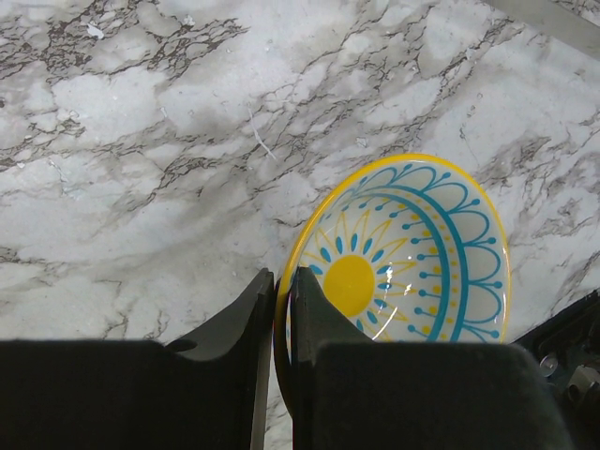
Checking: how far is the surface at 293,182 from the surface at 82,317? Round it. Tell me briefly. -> Approximately 18 centimetres.
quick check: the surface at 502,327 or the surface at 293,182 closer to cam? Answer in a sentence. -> The surface at 502,327 is the nearer one.
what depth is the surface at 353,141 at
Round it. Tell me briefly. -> Close to 29 centimetres.
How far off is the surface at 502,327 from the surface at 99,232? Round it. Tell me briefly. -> Roughly 24 centimetres in a straight line.
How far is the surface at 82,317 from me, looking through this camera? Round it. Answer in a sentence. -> That's 25 centimetres.
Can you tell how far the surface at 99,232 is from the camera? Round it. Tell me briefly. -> About 24 centimetres from the camera.
